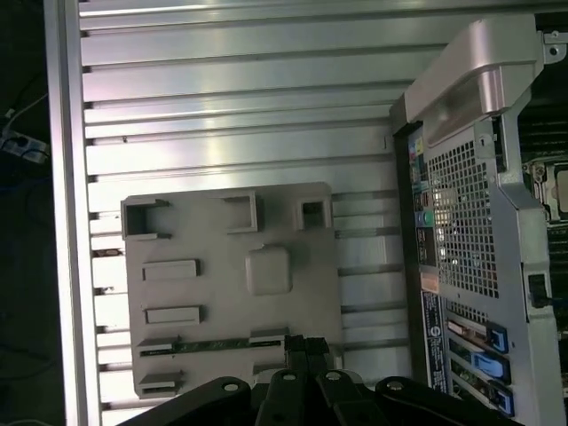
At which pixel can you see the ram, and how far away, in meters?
(214, 344), 0.354 meters

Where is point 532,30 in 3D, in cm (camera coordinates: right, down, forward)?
(15.2, -11.4, 21.1)

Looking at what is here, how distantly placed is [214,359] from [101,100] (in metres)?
0.299

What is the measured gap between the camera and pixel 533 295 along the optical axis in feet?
0.673

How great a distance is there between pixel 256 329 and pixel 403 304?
0.513 ft

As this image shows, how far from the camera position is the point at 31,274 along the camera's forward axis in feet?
3.838

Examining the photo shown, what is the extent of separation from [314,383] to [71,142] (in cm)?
37.3

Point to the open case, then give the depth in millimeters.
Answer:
(470, 223), 261 millimeters

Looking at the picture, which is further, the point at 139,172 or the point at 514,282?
the point at 139,172

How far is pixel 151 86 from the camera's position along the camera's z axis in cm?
37.6

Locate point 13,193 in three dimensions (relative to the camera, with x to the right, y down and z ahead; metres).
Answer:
(-0.907, -0.085, 1.173)

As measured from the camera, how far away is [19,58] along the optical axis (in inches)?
47.43

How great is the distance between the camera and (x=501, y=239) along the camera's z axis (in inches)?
8.80

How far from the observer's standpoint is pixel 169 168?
1.225ft

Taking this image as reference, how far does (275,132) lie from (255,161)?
0.123 feet

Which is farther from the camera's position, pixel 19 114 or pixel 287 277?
pixel 19 114

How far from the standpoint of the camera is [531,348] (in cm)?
20.4

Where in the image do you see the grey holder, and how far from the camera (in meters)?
(214,294), 0.360 meters

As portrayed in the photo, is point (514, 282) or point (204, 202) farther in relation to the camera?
point (204, 202)

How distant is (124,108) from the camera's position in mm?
375
